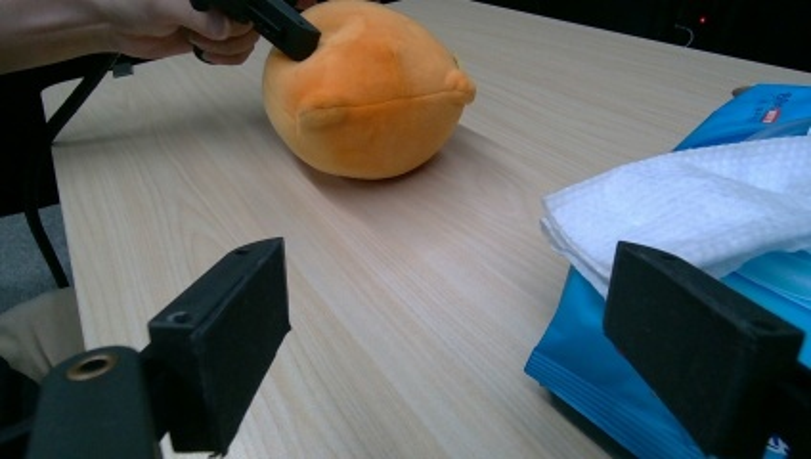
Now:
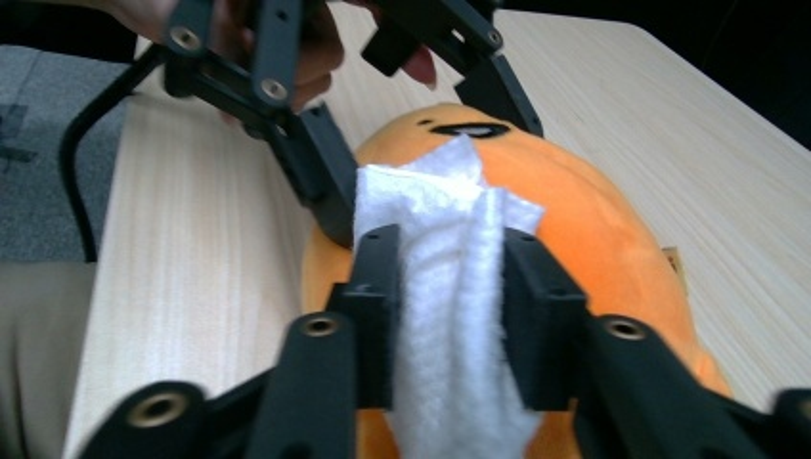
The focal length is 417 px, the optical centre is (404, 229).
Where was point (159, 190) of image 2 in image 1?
[92, 181]
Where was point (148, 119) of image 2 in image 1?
[71, 154]
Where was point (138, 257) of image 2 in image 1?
[89, 212]
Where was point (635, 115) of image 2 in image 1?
hidden
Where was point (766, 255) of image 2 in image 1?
[529, 82]
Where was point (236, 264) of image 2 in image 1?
[155, 195]
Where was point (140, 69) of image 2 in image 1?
[53, 124]
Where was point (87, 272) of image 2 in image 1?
[67, 289]
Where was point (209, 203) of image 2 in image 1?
[129, 176]
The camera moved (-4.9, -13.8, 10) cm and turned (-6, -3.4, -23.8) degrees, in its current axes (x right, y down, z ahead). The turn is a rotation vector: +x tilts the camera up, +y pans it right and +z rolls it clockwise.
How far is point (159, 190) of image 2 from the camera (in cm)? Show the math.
Same point in image 1: (92, 181)
Lens distortion: small
With the camera's turn undone = (92, 181) rotated by (6, 3.4, 23.8) degrees = (173, 23)
Disparity in y = 23 - 190 = -167 px
Pixels from centre = 23 - 229 = -206 px
Depth = (focal length * move down - pixels from centre * move ahead) / disparity = (417 * (-13.8) - (-206) * 10) / (-167) = (-5754.6 - (-2060)) / (-167) = -3694.6 / (-167) = 22.1 cm
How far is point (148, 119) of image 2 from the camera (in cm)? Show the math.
Same point in image 1: (71, 154)
Lens distortion: small
With the camera's turn undone = (71, 154) rotated by (6, 3.4, 23.8) degrees = (163, -11)
Disparity in y = -11 - 119 = -130 px
Pixels from centre = -11 - 229 = -240 px
Depth = (focal length * move down - pixels from centre * move ahead) / disparity = (417 * (-13.8) - (-240) * 10) / (-130) = (-5754.6 - (-2400)) / (-130) = -3354.6 / (-130) = 25.8 cm
